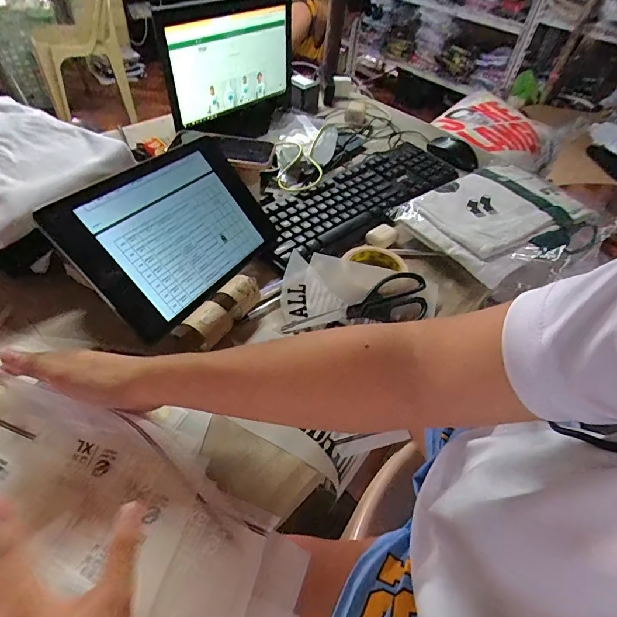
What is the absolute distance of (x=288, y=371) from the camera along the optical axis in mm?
299

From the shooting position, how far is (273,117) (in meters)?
0.896

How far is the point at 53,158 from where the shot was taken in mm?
515

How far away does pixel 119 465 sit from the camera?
0.346 metres

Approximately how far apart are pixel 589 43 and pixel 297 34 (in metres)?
1.564

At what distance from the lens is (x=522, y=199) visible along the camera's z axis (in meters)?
0.638

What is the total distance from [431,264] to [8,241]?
0.538 meters

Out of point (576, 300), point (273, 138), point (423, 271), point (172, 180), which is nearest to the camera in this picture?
point (576, 300)

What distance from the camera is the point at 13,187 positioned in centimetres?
45.6

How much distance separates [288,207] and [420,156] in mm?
329

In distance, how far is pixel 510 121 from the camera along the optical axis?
1.184 metres

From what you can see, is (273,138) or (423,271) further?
(273,138)

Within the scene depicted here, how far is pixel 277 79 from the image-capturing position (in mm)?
866

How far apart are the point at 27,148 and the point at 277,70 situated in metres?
0.540

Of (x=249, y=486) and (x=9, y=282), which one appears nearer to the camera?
(x=249, y=486)

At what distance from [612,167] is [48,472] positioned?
243.1 centimetres

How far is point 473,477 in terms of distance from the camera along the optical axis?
383 millimetres

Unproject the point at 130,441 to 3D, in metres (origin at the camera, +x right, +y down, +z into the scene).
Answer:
(-0.160, 0.120, 0.357)

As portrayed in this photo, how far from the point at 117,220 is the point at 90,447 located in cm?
22.9

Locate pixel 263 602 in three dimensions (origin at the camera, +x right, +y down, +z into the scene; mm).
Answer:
(-38, 244, 330)

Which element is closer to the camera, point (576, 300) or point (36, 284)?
point (576, 300)

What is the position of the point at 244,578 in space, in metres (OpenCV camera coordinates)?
(-0.052, 0.220, 0.323)

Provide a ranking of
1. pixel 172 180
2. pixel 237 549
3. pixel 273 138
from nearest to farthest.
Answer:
pixel 237 549
pixel 172 180
pixel 273 138
